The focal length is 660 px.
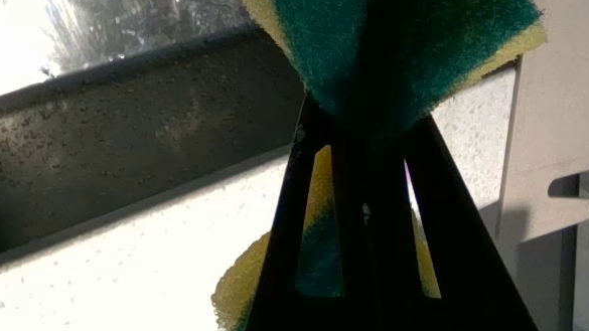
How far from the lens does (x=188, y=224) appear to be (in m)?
0.360

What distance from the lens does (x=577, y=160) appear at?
50.8cm

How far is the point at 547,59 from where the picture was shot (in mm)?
451

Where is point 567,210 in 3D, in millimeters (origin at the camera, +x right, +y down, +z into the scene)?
(221, 36, 527)

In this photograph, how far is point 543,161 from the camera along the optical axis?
0.490 m

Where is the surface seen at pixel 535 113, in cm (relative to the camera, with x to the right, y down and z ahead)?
(17.3, -3.8, 46.5)

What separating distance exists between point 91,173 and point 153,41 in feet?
0.589

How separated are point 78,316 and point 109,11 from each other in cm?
26.0

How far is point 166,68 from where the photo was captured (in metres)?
0.525

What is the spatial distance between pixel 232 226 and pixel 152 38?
22.0 cm

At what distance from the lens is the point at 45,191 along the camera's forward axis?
14.67 inches

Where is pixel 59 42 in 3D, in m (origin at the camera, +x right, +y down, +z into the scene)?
(-0.177, -0.094, 0.492)

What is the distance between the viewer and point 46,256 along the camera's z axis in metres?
0.324

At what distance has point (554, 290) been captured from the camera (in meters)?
0.674

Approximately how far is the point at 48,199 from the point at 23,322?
6.9 cm

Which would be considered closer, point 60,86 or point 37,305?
point 37,305

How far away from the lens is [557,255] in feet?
2.162

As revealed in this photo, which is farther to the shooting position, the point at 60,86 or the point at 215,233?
the point at 60,86

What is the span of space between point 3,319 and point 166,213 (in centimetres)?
9.2

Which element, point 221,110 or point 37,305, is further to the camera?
point 221,110

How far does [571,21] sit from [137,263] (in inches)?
13.07
